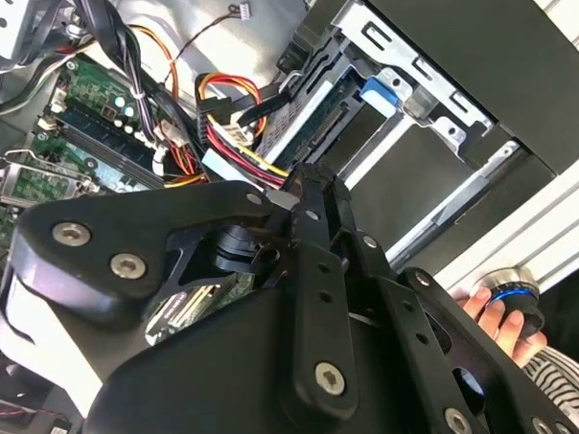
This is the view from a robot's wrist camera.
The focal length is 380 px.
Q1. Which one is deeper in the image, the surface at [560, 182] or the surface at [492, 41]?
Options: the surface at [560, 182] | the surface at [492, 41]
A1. the surface at [560, 182]

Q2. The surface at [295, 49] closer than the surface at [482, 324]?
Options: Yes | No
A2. Yes

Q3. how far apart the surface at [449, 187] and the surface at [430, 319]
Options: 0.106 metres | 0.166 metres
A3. 0.106 metres

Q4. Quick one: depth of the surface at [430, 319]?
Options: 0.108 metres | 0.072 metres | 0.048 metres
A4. 0.108 metres

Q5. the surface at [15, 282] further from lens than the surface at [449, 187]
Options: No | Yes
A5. No

